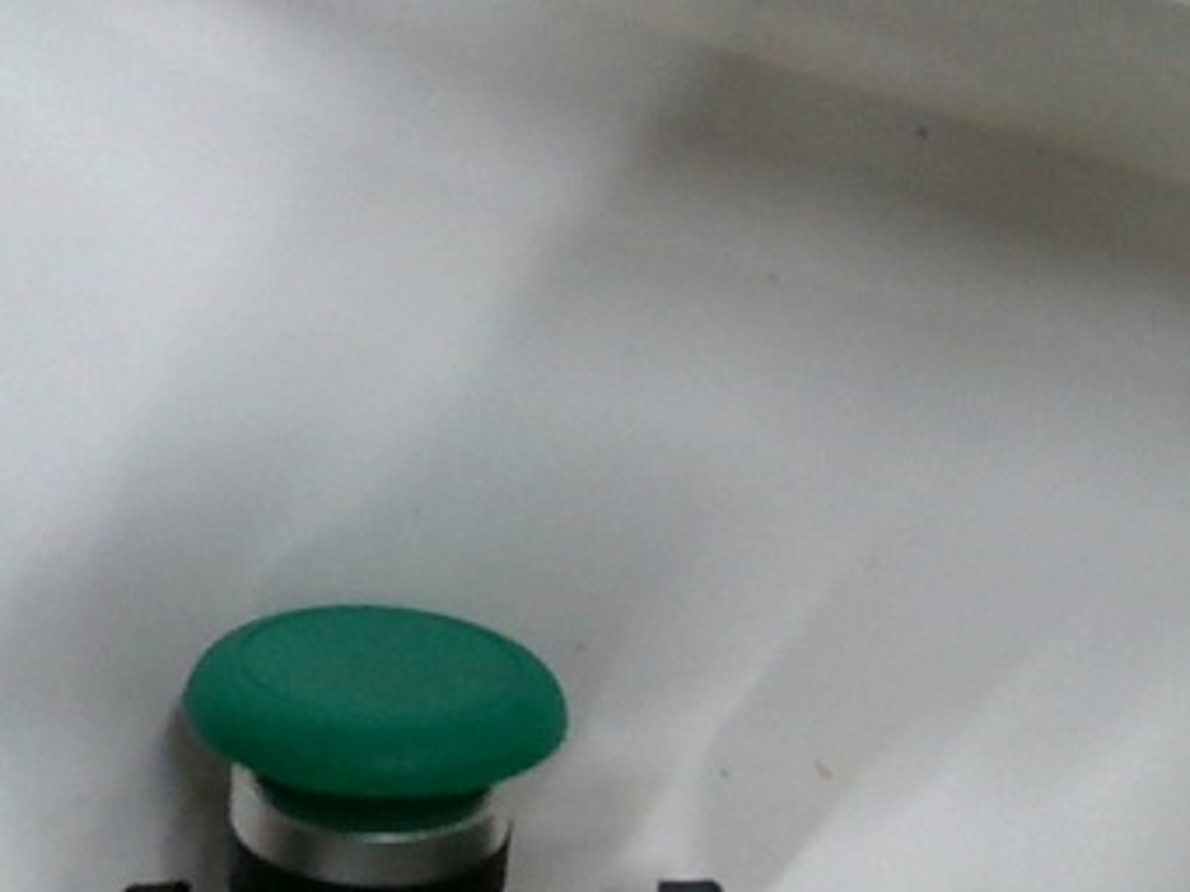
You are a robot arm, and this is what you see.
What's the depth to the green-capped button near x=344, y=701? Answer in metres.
0.129 metres
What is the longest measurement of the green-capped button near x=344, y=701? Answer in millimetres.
37 millimetres
